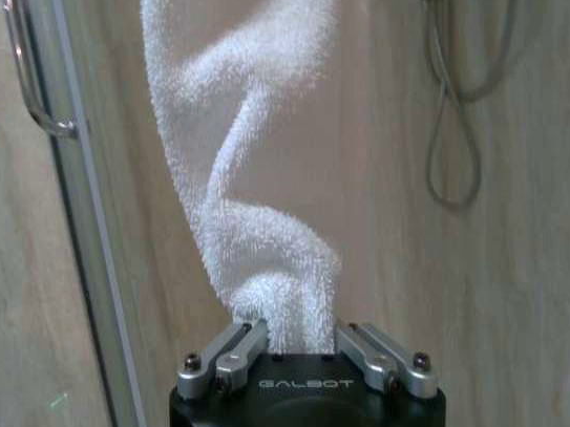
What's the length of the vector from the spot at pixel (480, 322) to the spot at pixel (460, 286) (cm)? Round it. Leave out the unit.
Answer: 8
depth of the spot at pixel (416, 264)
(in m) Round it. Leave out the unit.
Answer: 1.01
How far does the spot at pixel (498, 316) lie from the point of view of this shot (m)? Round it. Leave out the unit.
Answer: 0.84
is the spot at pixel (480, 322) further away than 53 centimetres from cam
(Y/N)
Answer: Y
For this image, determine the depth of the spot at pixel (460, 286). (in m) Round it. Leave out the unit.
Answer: 0.91
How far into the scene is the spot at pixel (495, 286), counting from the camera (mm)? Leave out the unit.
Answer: 835
